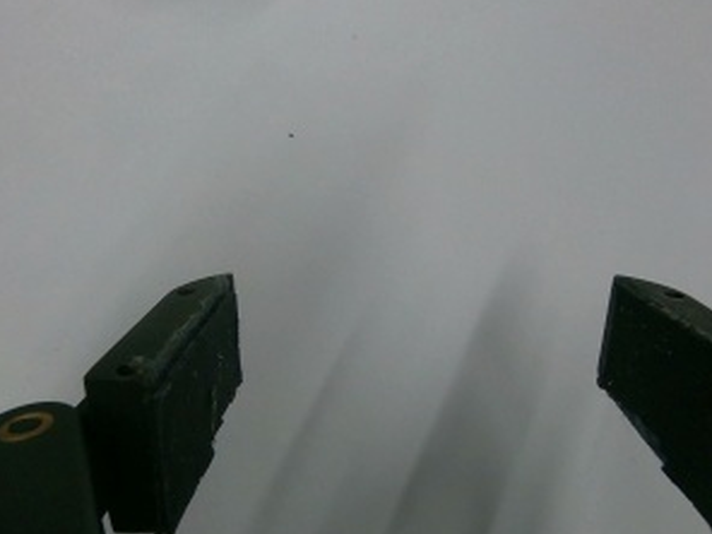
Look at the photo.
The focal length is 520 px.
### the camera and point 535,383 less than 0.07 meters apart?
no

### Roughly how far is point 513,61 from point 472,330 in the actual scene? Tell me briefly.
Around 0.098 meters, point to point.

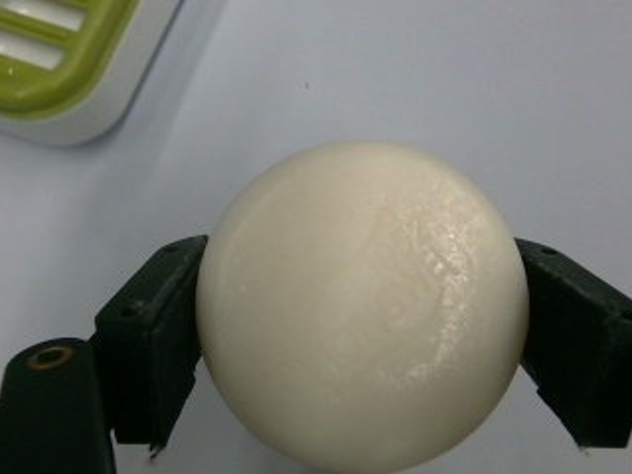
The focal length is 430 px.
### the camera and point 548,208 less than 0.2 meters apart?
yes

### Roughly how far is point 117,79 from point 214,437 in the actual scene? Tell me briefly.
Around 0.121 meters, point to point.

